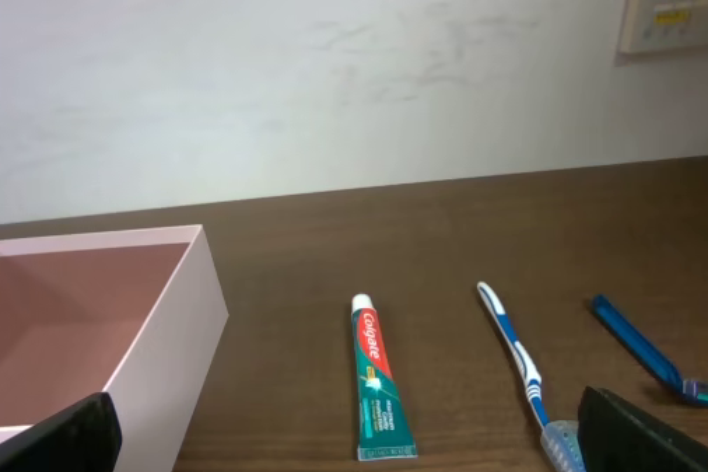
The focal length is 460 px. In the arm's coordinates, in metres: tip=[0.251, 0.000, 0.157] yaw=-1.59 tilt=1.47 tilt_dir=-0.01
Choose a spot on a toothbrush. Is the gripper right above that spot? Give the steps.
Toothbrush: at (525, 377)
Where the gripper would land: below the image
Error right in the image ~ 0.108 m
Error up in the image ~ 0.150 m
Image right, in the arm's axes = (cos(yaw), sin(yaw)) = (cos(-1.59), sin(-1.59)) = (-0.019, -1.000)
Image up, in the arm's axes = (-sin(yaw), cos(yaw)) = (1.000, -0.019)
Move = error right * image right + error up * image up = 0.108 * (-0.019, -1.000) + 0.150 * (1.000, -0.019) = (0.148, -0.111) m
New position = tip + move = (0.251, 0.000) + (0.148, -0.111) = (0.399, -0.111) m
Distance to move = sqrt(0.148**2 + (-0.111)**2) = 0.185 m
Lined up (within 0.02 m)? 0.185 >= 0.02, so no
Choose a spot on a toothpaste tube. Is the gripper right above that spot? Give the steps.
Toothpaste tube: at (378, 377)
Where the gripper would land: below the image
Error right in the image ~ 0.012 m
Error up in the image ~ 0.153 m
Image right, in the arm's axes = (cos(yaw), sin(yaw)) = (cos(-1.59), sin(-1.59)) = (-0.019, -1.000)
Image up, in the arm's axes = (-sin(yaw), cos(yaw)) = (1.000, -0.019)
Move = error right * image right + error up * image up = 0.012 * (-0.019, -1.000) + 0.153 * (1.000, -0.019) = (0.153, -0.015) m
New position = tip + move = (0.251, 0.000) + (0.153, -0.015) = (0.404, -0.015) m
Distance to move = sqrt(0.153**2 + (-0.015)**2) = 0.154 m
Lined up (within 0.02 m)? 0.154 >= 0.02, so no
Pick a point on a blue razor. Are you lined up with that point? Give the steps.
Blue razor: at (656, 357)
Where the gripper would land: below the image
Error right in the image ~ 0.200 m
Error up in the image ~ 0.162 m
Image right, in the arm's axes = (cos(yaw), sin(yaw)) = (cos(-1.59), sin(-1.59)) = (-0.019, -1.000)
Image up, in the arm's axes = (-sin(yaw), cos(yaw)) = (1.000, -0.019)
Move = error right * image right + error up * image up = 0.200 * (-0.019, -1.000) + 0.162 * (1.000, -0.019) = (0.158, -0.203) m
New position = tip + move = (0.251, 0.000) + (0.158, -0.203) = (0.409, -0.203) m
Distance to move = sqrt(0.158**2 + (-0.203)**2) = 0.257 m
Lined up (within 0.02 m)? 0.257 >= 0.02, so no
